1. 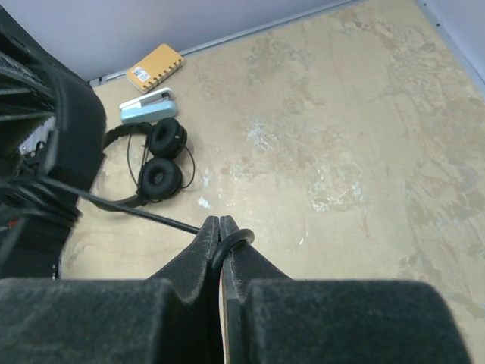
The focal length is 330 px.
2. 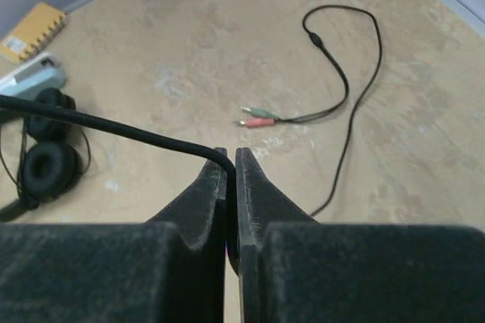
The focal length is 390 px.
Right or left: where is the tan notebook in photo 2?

left

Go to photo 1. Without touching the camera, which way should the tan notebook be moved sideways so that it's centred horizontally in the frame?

right

